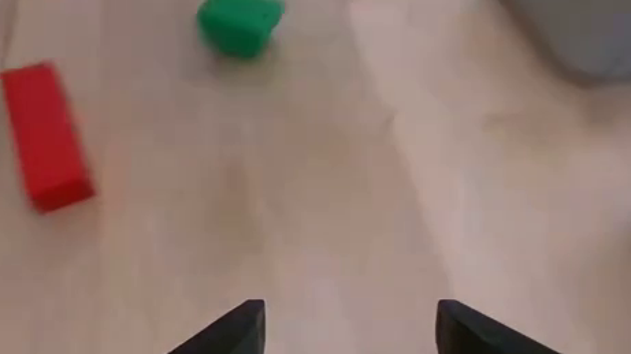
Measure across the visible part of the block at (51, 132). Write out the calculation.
Physical size ≈ 2.4 cm
Edge pixels: (17, 144), (73, 126)
Size in the image = √((73 - 17)² + (144 - 126)²) = 59 px
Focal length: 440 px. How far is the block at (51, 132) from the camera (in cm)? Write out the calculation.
Depth = focal length × physical size / size in the image = 440 × 2.4 / 59 = 17.9 cm
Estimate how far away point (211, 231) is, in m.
0.19
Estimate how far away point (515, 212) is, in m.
0.20
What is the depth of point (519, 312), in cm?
17.9
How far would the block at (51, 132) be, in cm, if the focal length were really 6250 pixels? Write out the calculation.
Depth = focal length × physical size / size in the image = 6250 × 2.4 / 59 = 254.2 cm
